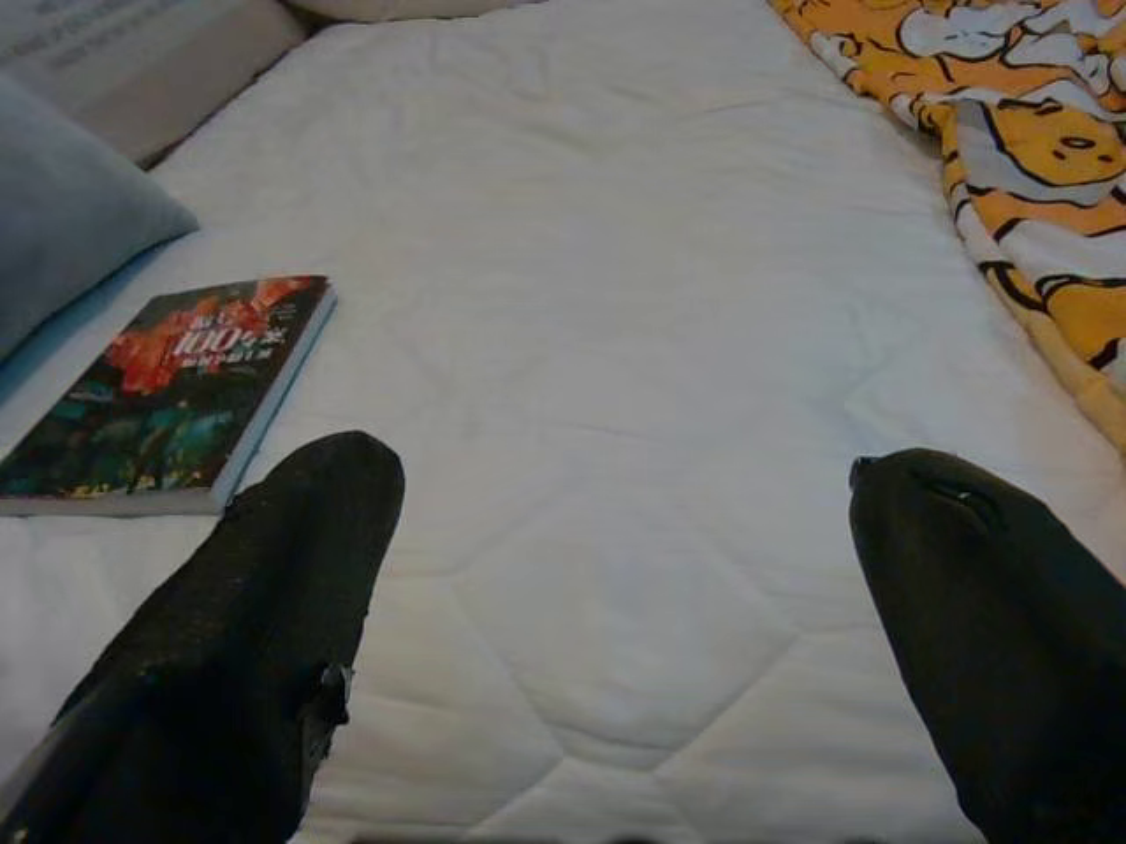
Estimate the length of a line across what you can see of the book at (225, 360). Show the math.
Real size ≈ 20.5 cm
Edges: (84, 515), (303, 276)
Apparent size = √((303 − 84)² + (515 − 276)²) = 324 px
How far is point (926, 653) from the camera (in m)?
0.080
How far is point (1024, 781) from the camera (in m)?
0.065
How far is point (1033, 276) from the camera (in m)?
0.400
